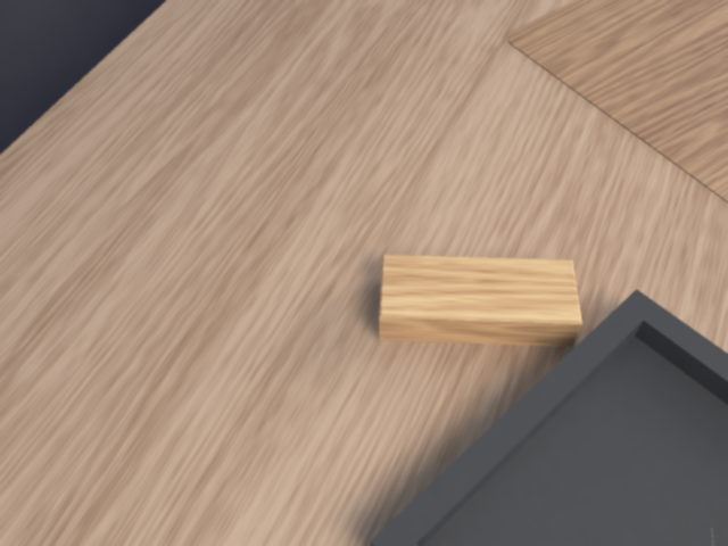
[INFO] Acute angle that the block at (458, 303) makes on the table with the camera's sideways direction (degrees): 3
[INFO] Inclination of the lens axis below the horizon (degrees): 54
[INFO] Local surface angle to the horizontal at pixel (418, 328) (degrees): 90
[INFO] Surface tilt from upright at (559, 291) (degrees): 90
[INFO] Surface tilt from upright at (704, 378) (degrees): 0
